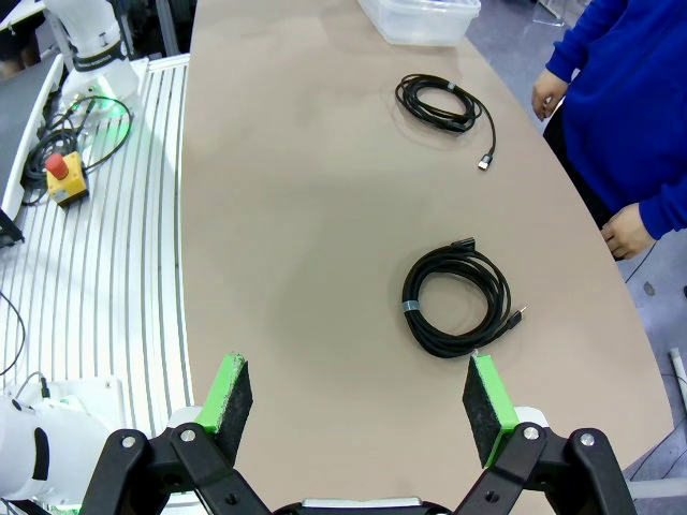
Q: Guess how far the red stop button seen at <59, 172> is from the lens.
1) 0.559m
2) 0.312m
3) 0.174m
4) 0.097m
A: 1)
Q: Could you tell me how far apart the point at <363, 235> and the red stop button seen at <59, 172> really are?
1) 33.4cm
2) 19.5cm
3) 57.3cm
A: 3)
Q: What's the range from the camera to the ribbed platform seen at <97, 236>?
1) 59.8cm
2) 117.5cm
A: 1)
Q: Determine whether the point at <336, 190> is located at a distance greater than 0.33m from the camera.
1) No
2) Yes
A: 2)
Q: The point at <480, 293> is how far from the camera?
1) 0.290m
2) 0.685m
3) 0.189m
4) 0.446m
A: 4)
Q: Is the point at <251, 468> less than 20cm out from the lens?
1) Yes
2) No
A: 2)
